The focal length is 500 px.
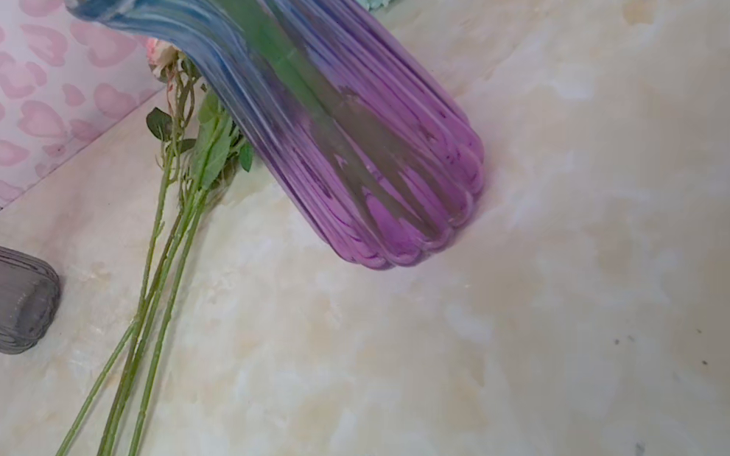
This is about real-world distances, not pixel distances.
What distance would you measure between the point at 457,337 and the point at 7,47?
2.036 feet

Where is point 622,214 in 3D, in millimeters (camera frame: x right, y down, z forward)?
(114, -7, 272)

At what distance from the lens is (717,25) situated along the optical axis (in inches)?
11.52

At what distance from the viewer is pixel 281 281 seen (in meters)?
0.35

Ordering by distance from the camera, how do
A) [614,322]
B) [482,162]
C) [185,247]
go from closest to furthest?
[614,322] < [482,162] < [185,247]

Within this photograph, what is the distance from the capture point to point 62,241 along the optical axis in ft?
1.79

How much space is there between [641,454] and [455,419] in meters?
0.07

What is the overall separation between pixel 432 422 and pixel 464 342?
1.60 inches

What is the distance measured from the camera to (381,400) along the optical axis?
0.928ft

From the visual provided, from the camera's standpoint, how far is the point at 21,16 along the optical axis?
51.0 centimetres

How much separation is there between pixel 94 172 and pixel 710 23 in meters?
0.59

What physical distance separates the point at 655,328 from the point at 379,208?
0.397 ft

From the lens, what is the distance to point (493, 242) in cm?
29.4

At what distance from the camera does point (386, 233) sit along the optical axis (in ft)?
0.91

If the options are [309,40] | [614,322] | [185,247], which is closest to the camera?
[309,40]

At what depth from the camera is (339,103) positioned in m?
0.22

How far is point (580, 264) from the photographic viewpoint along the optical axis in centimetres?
27.0

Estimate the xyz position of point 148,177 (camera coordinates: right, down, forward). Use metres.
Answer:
(-0.239, -0.052, 0.508)

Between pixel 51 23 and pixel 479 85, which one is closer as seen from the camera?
pixel 479 85

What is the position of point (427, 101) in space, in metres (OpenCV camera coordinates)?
(0.027, -0.057, 0.253)

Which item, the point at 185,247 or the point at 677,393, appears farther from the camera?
the point at 185,247

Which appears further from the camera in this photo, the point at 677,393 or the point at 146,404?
the point at 146,404

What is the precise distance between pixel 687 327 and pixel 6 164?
836 mm
